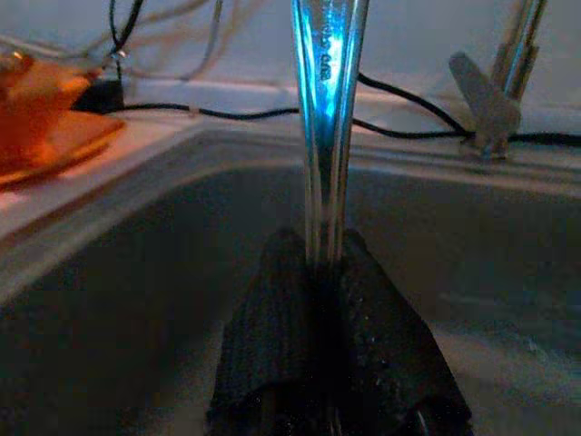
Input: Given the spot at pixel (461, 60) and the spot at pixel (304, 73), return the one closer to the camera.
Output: spot at pixel (304, 73)
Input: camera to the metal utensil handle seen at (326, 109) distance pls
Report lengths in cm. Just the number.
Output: 7.6
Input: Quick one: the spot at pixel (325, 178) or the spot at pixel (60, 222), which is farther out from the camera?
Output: spot at pixel (60, 222)
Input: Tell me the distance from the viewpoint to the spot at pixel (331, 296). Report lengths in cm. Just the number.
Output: 7.5
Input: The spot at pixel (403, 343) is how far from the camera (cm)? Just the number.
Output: 5.9
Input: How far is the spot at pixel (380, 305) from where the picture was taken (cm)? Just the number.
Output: 6.5
